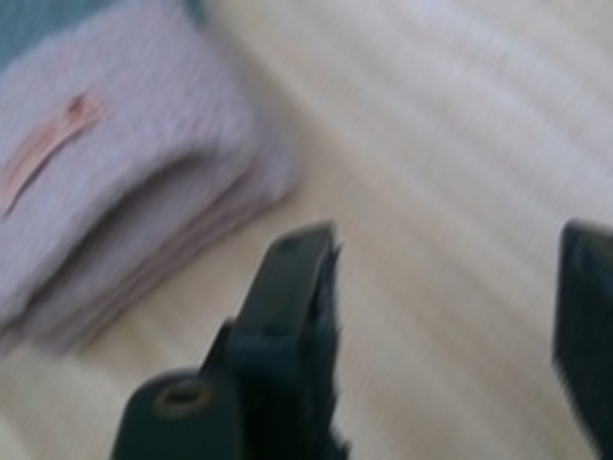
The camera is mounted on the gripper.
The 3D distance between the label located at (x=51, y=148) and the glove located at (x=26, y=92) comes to 18 mm.
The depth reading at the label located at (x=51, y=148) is 149 mm.
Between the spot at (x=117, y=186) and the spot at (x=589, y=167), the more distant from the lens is the spot at (x=589, y=167).
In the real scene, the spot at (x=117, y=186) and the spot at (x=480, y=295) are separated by 87 mm, point to point.
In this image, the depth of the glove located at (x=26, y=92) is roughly 158 mm.
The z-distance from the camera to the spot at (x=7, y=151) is 154 mm.
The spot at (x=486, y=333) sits 161 mm from the camera.
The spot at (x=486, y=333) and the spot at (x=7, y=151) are 115 mm apart.
